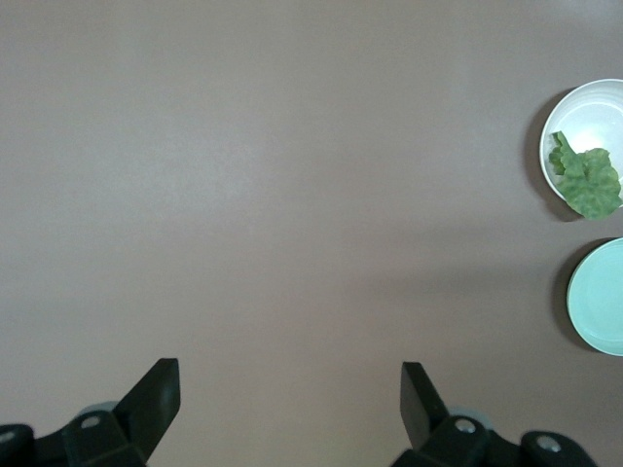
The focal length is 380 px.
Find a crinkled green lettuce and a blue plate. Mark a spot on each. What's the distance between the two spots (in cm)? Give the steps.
Crinkled green lettuce: at (589, 185), depth ≈ 59.3 cm
Blue plate: at (596, 286), depth ≈ 61.3 cm
Gap in the image plane ≈ 16.5 cm
Depth gap = 61.3 − 59.3 = 2.0 cm
Distance = √(gap in the image plane² + depth gap²) = √(16.5² + 2.0²) = 16.6 cm
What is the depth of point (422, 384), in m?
0.13
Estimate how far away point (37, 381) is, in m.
0.65
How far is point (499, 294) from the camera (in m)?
0.63
